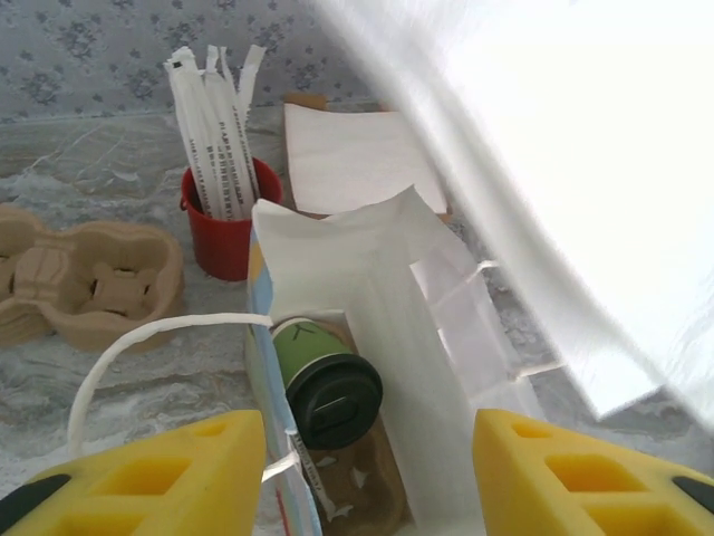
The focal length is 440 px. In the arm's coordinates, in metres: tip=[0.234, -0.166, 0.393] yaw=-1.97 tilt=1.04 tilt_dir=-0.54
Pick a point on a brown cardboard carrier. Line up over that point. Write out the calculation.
Brown cardboard carrier: pixel (90, 281)
Where the gripper would land: (303, 492)
Error right in the image ≈ -0.192 m
Error up in the image ≈ 0.186 m
Image right, in the arm's axes = (cos(yaw), sin(yaw)) = (cos(-1.97), sin(-1.97)) = (-0.389, -0.921)
Image up, in the arm's axes = (-sin(yaw), cos(yaw)) = (0.921, -0.389)
Move = error right × image right + error up × image up = -0.192 × (-0.389, -0.921) + 0.186 × (0.921, -0.389) = (0.246, 0.104) m
Target = tip + move = (0.234, -0.166) + (0.246, 0.104) = (0.480, -0.062) m
Distance to move = √(0.246² + 0.104²) = 0.267 m
Lined up to begin with (within 0.02 m)? 0.267 ≥ 0.02, so no
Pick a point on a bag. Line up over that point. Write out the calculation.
Bag: pixel (383, 265)
Where the gripper would land: (303, 492)
Error right in the image ≈ 0.059 m
Error up in the image ≈ 0.174 m
Image right, in the arm's axes = (cos(yaw), sin(yaw)) = (cos(-1.97), sin(-1.97)) = (-0.389, -0.921)
Image up, in the arm's axes = (-sin(yaw), cos(yaw)) = (0.921, -0.389)
Move = error right × image right + error up × image up = 0.059 × (-0.389, -0.921) + 0.174 × (0.921, -0.389) = (0.137, -0.122) m
Target = tip + move = (0.234, -0.166) + (0.137, -0.122) = (0.371, -0.288) m
Distance to move = √(0.137² + (-0.122)²) = 0.183 m
Lined up to begin with (within 0.02 m)? 0.183 ≥ 0.02, so no
